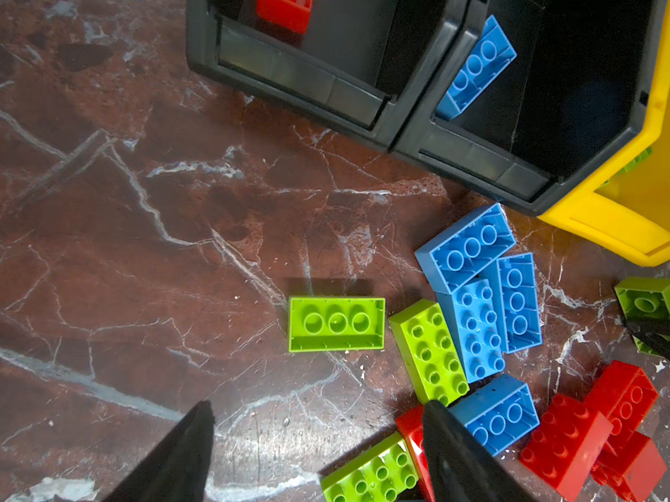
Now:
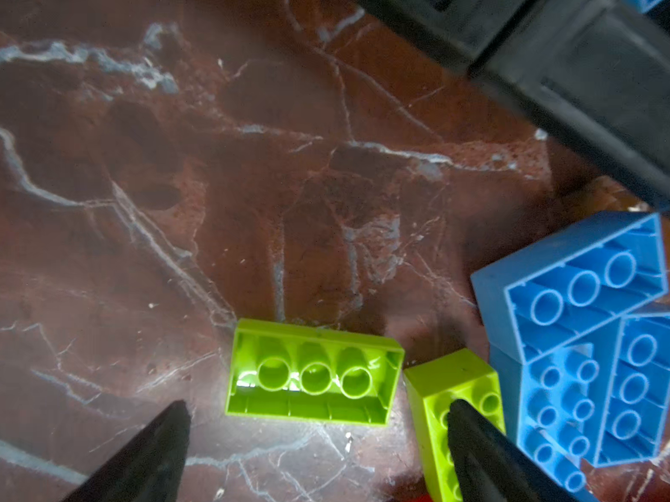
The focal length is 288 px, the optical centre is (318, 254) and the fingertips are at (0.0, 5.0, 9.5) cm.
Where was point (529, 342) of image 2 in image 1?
[451, 282]
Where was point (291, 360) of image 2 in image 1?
[322, 315]
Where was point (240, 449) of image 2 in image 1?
[296, 386]
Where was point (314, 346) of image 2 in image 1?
[334, 306]
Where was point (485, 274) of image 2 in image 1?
[421, 250]
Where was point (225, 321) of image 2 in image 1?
[279, 301]
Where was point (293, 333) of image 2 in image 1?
[321, 298]
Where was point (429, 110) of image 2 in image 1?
[374, 168]
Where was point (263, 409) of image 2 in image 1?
[310, 347]
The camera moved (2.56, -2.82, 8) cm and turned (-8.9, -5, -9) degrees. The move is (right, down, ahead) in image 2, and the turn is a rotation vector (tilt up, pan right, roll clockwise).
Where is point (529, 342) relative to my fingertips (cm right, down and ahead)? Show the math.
In image 1: (451, 282)
Lens distortion: small
With the camera's turn undone = (451, 282) rotated by (8.9, 5, 9) degrees = (479, 261)
Parallax in y = 261 - 342 = -81 px
Pixels from centre = 261 - 254 = 7 px
Depth = (focal length × move down - pixels from centre × move ahead) / parallax = (288 × (-2.82) - 7 × 8) / (-81) = (-812.16 - 56) / (-81) = -868.16 / (-81) = 10.7 cm
Right of the camera ≈ 7.9 cm
Down from the camera ≈ 3.1 cm
From the fingertips = (right, down, depth) - fingertips = (7.9, 3.1, 10.7) - (0.0, 5.0, 9.5) = (7.9, -1.9, 1.2) cm
Between the fingers? no
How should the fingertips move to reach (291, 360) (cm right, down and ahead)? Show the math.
In image 1: (322, 315)
Lens distortion: small
With the camera's turn undone = (322, 315) rotated by (8.9, 5, 9) degrees = (341, 272)
Parallax in y = 272 - 360 = -88 px
Pixels from centre = 272 - 254 = 18 px
Depth = (focal length × move down - pixels from centre × move ahead) / parallax = (288 × (-2.82) - 18 × 8) / (-88) = (-812.16 - 144) / (-88) = -956.16 / (-88) = 10.9 cm
Right of the camera ≈ -1.0 cm
Down from the camera ≈ 3.8 cm
From the fingertips = (right, down, depth) - fingertips = (-1.0, 3.8, 10.9) - (0.0, 5.0, 9.5) = (-1.0, -1.2, 1.4) cm
Between the fingers? no
